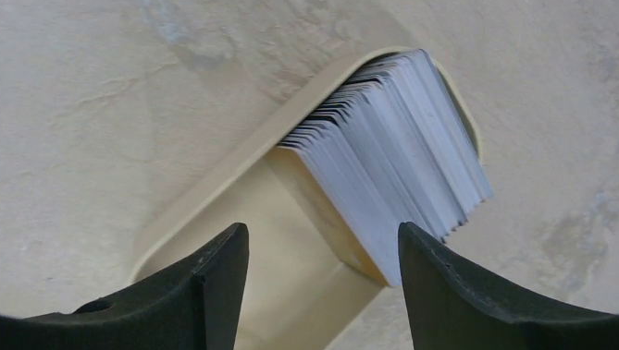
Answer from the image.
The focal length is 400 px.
nearer of pixel (6,30) and pixel (473,332) ... pixel (473,332)
true distance pixel (508,15) to pixel (278,211) (inches) ... 7.5
pixel (278,211) camera distance (inches) ... 8.7
pixel (161,249) distance from viewpoint (inches) ... 8.0
pixel (39,296)–pixel (6,30) distance (inches) ... 4.6
farthest of pixel (508,15) and pixel (416,187) ... pixel (508,15)
pixel (39,296) depth from viewpoint (inches) ... 7.5
